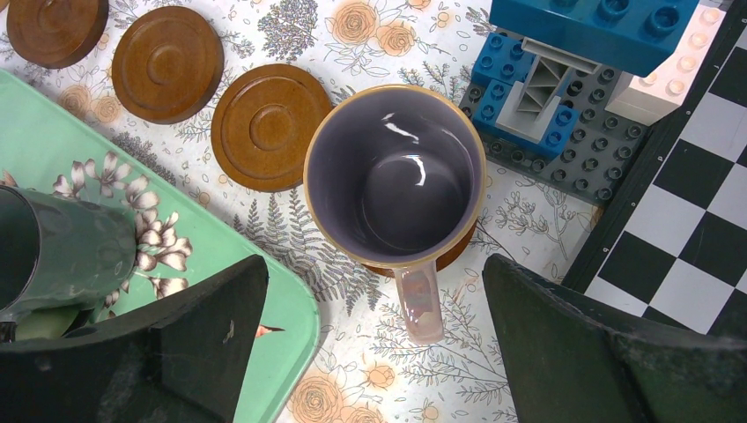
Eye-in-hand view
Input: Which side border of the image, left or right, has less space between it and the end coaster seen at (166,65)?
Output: left
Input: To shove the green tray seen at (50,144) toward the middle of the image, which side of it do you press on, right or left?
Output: left
